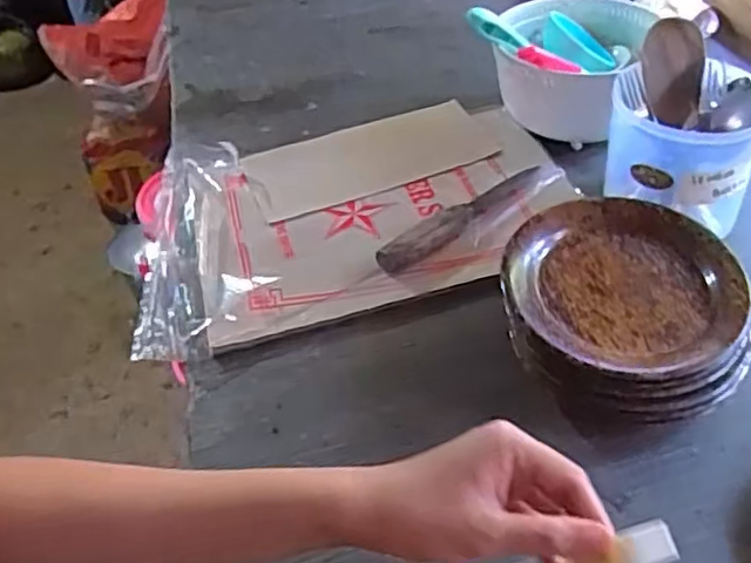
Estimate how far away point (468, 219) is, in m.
0.71
